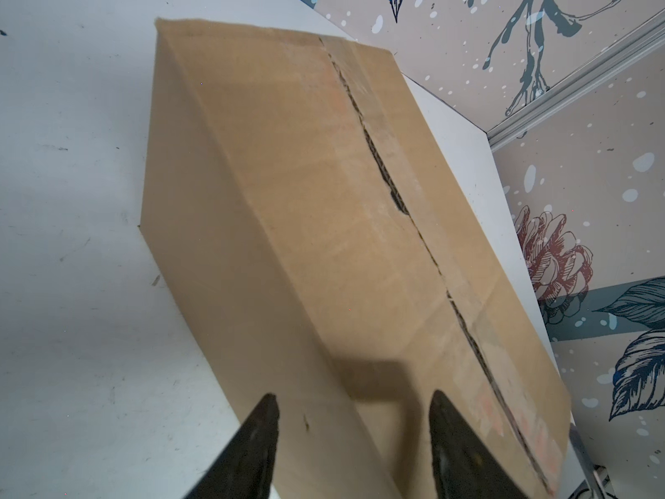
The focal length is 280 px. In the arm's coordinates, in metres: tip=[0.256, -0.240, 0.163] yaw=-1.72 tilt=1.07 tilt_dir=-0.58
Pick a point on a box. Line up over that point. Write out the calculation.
Box: at (330, 267)
Spot straight below the gripper: (350, 405)
Offset right in the image ≈ -0.013 m
Offset up in the image ≈ 0.040 m
Image right, in the arm's axes = (cos(yaw), sin(yaw)) = (cos(-1.72), sin(-1.72)) = (-0.149, -0.989)
Image up, in the arm's axes = (-sin(yaw), cos(yaw)) = (0.989, -0.149)
Move = offset right × image right + offset up × image up = -0.013 × (-0.149, -0.989) + 0.040 × (0.989, -0.149) = (0.041, 0.007) m
New position = tip + move = (0.256, -0.240) + (0.041, 0.007) = (0.297, -0.233) m
Distance to move = √(0.041² + 0.007²) = 0.042 m
Already lined up (within 0.02 m)? 0.042 ≥ 0.02, so no
